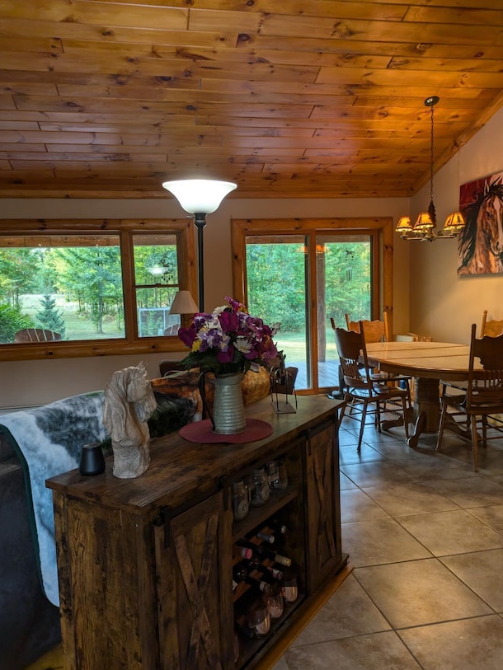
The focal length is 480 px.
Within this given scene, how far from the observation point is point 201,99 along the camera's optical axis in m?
3.89

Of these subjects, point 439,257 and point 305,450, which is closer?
point 305,450

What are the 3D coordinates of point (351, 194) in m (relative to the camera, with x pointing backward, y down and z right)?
(-5.64, -1.62, 1.16)

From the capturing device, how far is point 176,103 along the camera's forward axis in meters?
3.90

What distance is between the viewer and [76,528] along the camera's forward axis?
1.33 meters

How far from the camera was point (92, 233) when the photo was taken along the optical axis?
524 cm

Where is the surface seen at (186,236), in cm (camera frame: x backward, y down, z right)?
(-537, -110, -72)

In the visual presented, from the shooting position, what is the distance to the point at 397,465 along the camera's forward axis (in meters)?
3.55

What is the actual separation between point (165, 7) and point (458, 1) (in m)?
1.94

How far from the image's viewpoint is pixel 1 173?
4.68 m

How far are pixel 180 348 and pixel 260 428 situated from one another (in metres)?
3.62

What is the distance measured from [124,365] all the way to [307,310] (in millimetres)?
2203

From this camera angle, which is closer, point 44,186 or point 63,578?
point 63,578

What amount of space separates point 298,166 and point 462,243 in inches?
71.9

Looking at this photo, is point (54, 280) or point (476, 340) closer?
point (476, 340)

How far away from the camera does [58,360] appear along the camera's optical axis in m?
5.12

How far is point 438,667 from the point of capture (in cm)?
168

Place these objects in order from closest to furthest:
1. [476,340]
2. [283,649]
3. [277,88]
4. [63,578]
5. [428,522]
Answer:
[63,578] → [283,649] → [428,522] → [476,340] → [277,88]

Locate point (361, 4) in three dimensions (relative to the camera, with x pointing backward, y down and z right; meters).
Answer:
(-3.19, -2.16, 0.72)

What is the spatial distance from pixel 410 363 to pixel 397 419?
1.12m

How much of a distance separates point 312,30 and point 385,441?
317 centimetres

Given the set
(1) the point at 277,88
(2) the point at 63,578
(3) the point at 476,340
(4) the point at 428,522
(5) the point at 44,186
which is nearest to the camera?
(2) the point at 63,578

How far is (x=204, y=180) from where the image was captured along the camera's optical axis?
2.20 meters
